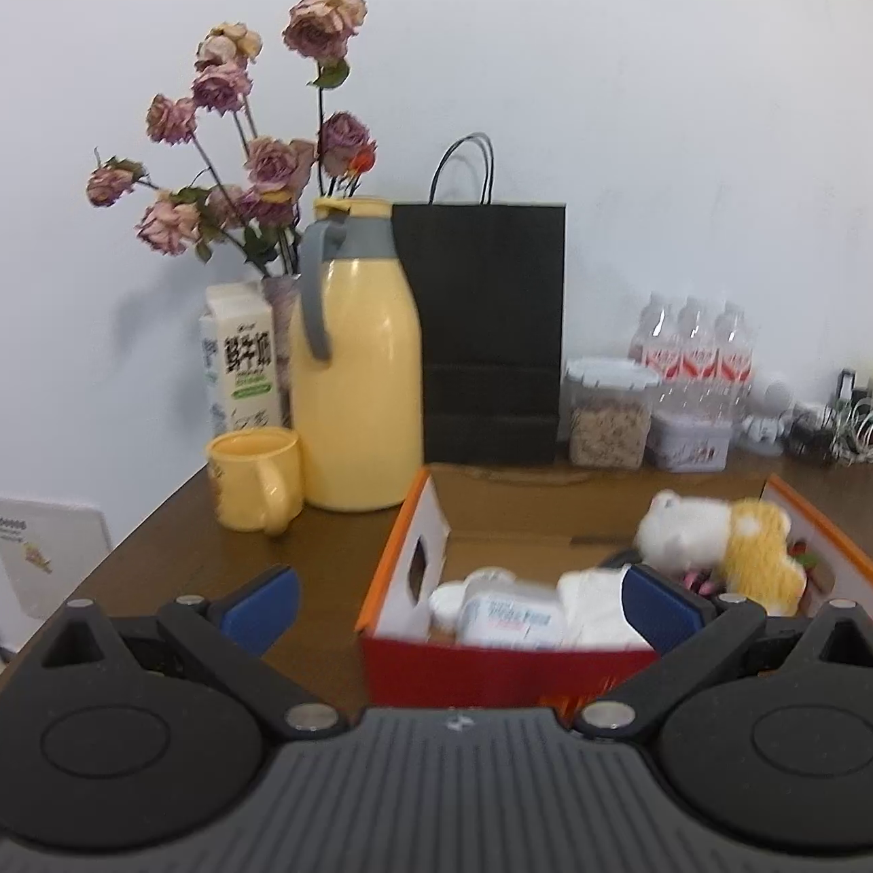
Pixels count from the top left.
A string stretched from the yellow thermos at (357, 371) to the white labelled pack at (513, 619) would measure two hundred ninety-one millimetres.
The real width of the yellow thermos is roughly one hundred thirty-six millimetres.
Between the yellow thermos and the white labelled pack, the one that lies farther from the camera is the yellow thermos.
